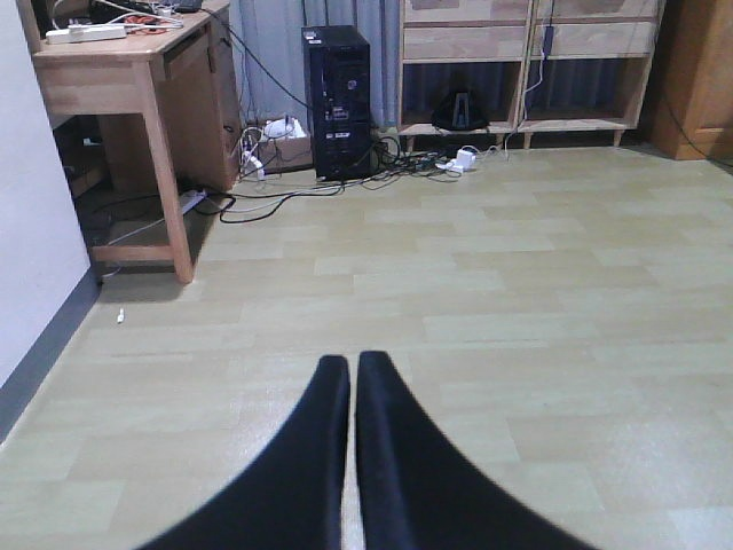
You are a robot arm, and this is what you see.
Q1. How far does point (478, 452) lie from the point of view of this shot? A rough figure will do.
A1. 49 inches

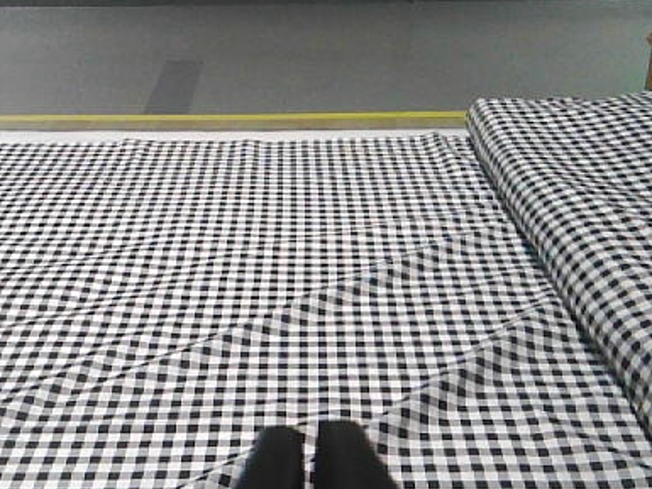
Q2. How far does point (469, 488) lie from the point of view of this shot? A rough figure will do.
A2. 28 inches

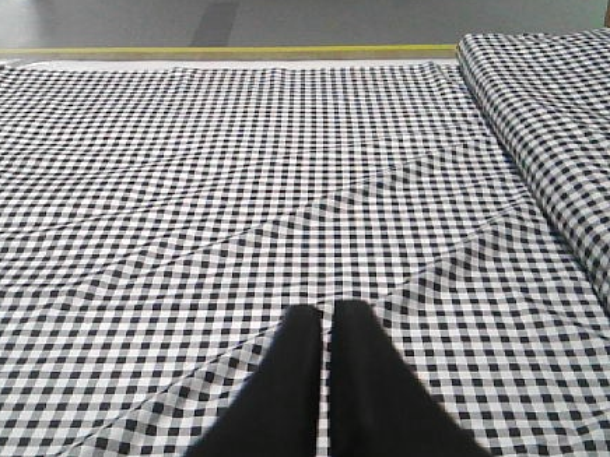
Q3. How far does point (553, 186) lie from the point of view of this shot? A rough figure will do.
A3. 36 inches

